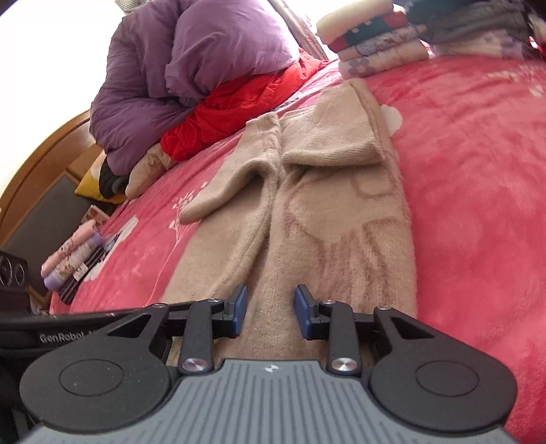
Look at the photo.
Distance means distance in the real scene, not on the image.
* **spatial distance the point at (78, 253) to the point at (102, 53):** 1619 mm.
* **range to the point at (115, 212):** 887 mm.
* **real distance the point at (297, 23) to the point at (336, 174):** 2085 mm.
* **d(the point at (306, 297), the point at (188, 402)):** 76 mm.
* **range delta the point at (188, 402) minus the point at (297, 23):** -1483 mm.
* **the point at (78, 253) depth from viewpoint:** 515 mm.
